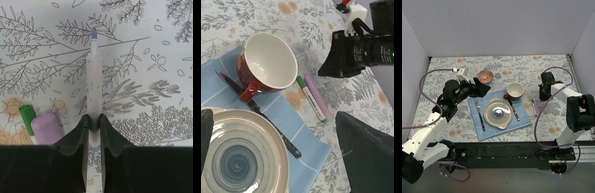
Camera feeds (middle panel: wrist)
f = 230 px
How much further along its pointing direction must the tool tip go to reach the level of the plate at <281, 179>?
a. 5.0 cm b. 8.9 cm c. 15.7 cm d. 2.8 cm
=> a. 5.0 cm
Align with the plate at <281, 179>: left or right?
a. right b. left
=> a. right
